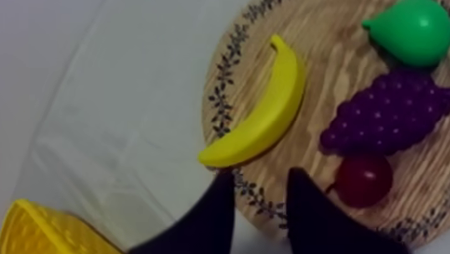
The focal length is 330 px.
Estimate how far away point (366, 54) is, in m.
0.331
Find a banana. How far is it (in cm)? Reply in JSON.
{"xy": [258, 115], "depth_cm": 31.6}
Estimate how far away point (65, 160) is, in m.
0.451
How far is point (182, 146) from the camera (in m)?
0.381
